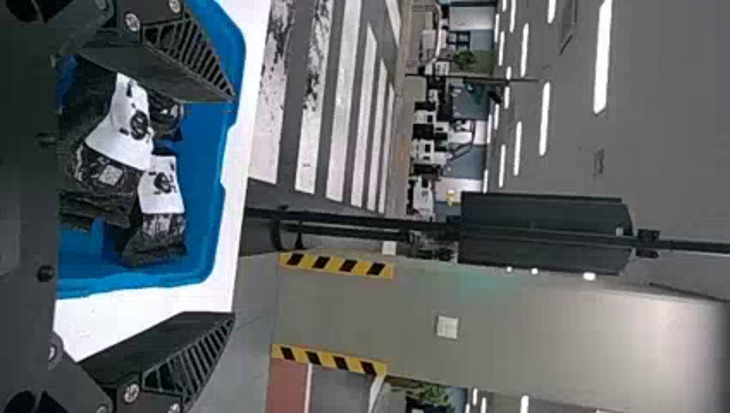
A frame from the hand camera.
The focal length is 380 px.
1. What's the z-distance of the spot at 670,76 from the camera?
2.90 m.
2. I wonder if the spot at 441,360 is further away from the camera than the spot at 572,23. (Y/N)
N
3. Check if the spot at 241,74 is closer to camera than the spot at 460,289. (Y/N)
Y
